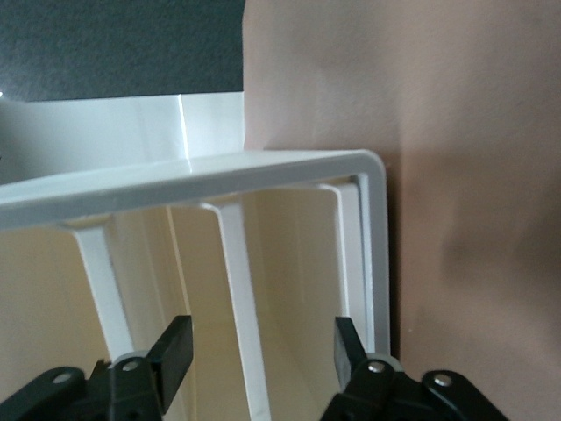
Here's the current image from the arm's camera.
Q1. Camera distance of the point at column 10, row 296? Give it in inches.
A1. 7.5

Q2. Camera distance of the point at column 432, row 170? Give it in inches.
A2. 6.4

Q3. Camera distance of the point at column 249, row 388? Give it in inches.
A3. 7.9

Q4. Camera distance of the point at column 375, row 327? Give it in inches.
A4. 8.2

